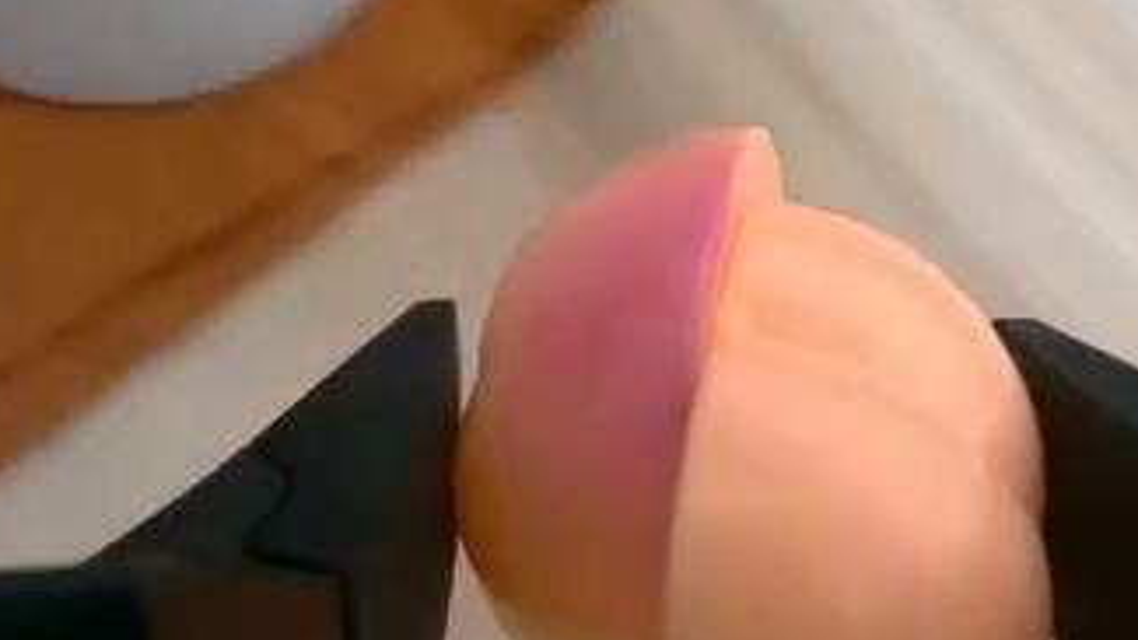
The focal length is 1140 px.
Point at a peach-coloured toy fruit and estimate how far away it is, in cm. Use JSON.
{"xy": [747, 452], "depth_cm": 8.0}
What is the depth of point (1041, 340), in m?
0.10
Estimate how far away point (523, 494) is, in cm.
8.6
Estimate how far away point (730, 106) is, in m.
0.20
